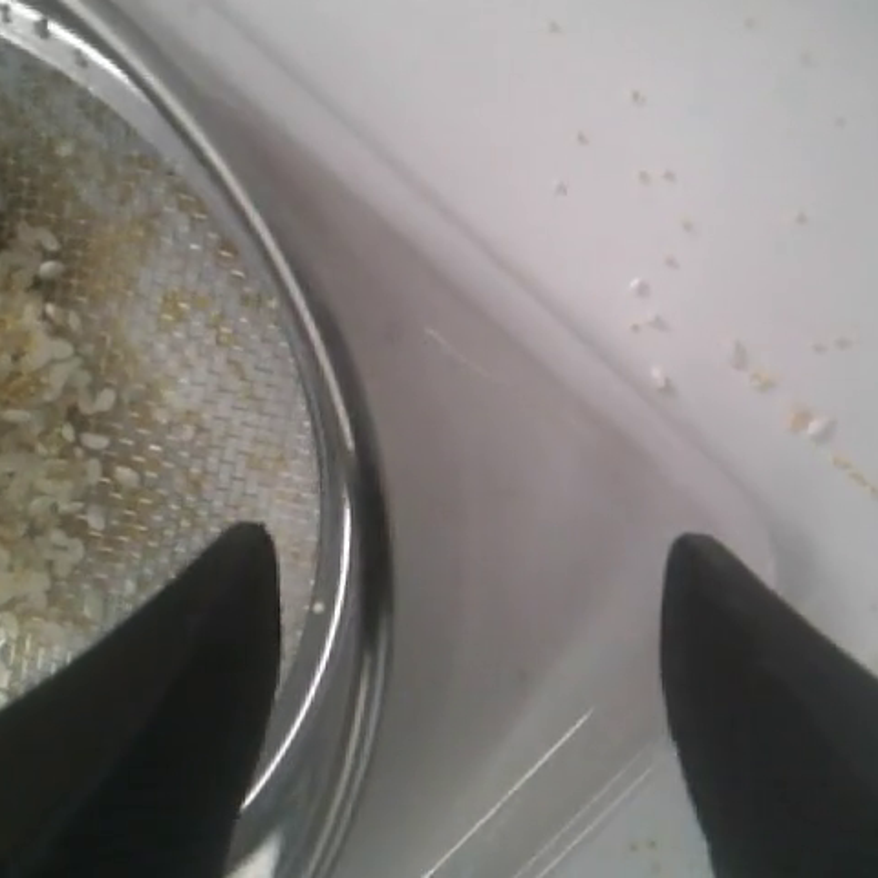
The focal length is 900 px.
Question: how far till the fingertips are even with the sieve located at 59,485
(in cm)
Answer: 4.4 cm

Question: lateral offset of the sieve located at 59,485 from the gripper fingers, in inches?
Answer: 2.9 in to the left

